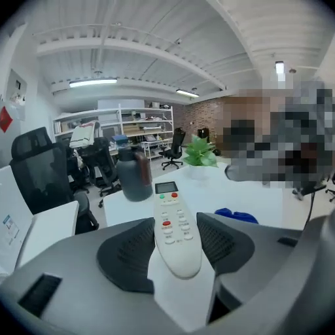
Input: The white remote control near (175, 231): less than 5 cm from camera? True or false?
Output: false
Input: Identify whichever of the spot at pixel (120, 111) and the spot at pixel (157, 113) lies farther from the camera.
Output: Out of the spot at pixel (120, 111) and the spot at pixel (157, 113), the one further from the camera is the spot at pixel (157, 113).
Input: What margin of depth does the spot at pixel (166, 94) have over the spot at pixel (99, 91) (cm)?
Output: How much farther the spot at pixel (166, 94) is than the spot at pixel (99, 91) from the camera: 130 cm.
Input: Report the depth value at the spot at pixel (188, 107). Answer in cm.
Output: Looking through the camera, the spot at pixel (188, 107) is about 466 cm away.
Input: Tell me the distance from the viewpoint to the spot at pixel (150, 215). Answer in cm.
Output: Along the camera's viewing axis, the spot at pixel (150, 215) is 31 cm out.
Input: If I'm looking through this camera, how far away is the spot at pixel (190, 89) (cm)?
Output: The distance from the camera to the spot at pixel (190, 89) comes out to 362 cm.
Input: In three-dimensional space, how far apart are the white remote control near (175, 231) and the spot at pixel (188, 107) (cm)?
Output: From the white remote control near (175, 231) to the spot at pixel (188, 107) it is 571 cm.
